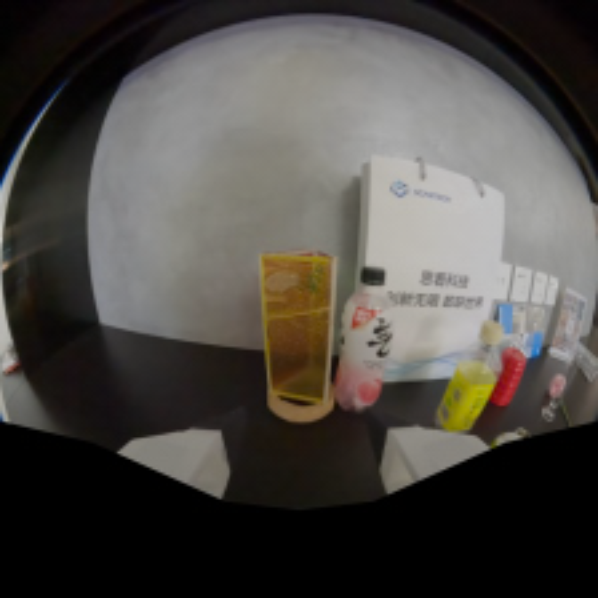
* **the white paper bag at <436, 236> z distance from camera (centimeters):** 27.3
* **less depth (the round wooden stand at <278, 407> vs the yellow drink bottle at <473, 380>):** yellow drink bottle
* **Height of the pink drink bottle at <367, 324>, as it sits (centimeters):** 20.4
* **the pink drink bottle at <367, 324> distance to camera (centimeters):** 26.0
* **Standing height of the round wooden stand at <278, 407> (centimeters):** 2.5
